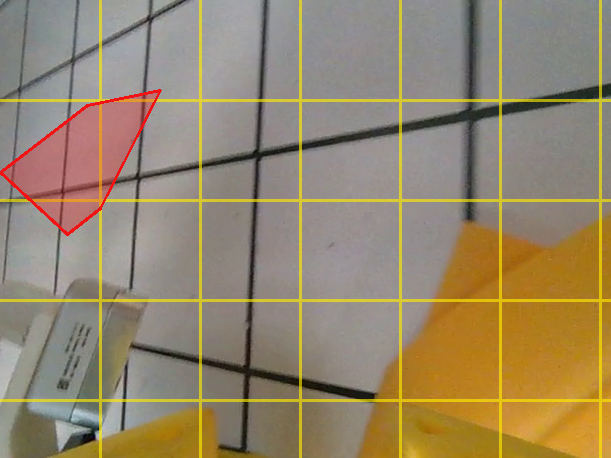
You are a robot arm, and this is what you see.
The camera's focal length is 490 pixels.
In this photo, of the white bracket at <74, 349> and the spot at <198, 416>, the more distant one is the white bracket at <74, 349>.
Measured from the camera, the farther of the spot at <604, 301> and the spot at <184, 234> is the spot at <184, 234>.
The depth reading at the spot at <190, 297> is 25.0 cm.
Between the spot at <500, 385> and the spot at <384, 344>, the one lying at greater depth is the spot at <384, 344>.
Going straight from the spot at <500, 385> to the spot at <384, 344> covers 4.2 cm.
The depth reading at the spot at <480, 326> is 15.7 cm.
